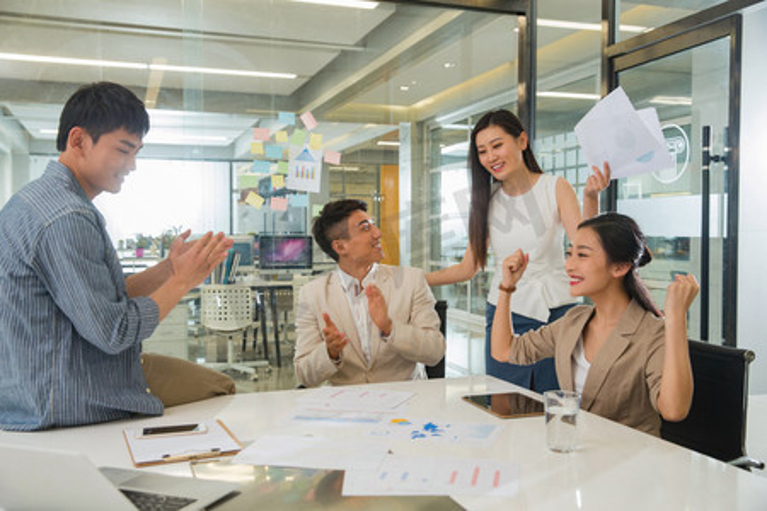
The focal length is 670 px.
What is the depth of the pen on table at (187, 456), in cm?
133.8
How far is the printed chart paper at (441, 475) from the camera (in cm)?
121.5
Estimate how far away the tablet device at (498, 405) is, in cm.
171.6
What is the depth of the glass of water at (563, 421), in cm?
136.5
